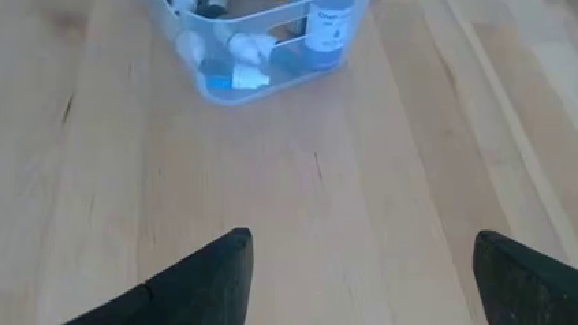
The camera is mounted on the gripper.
Depth check: which is nearer the camera, the point at column 44, row 208 or the point at column 25, row 314?
the point at column 25, row 314
Depth check: which is nearer the camera, the point at column 28, row 242 or the point at column 231, row 307?
the point at column 231, row 307
Depth check: which is nearer the camera, the point at column 511, row 279 or the point at column 533, row 157?
the point at column 511, row 279
What distance separates the point at column 99, row 295 from the camera (meters)?
0.24 m
What is the distance between the point at column 99, row 295 and the point at column 231, row 307, measured point to point (meters)?
0.18 m
How far is the point at column 533, row 157 located from the point at column 25, row 314 (meters)?
0.34 m
